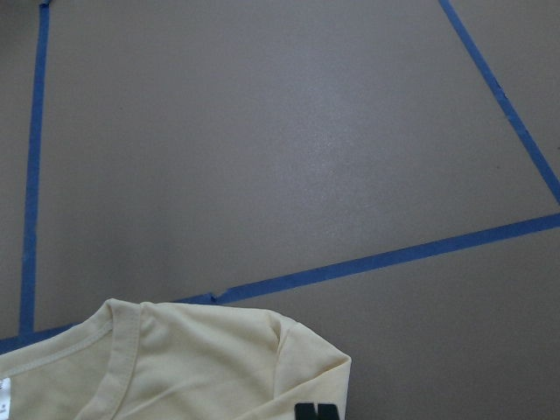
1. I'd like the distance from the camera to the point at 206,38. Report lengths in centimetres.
Approx. 39.2 centimetres.
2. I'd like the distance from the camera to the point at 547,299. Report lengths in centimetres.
Approx. 27.0 centimetres.
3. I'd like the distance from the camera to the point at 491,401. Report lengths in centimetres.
Approx. 24.4 centimetres.
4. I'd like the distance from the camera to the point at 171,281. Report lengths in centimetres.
Approx. 28.4 centimetres.
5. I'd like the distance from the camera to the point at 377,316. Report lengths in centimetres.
Approx. 26.9 centimetres.
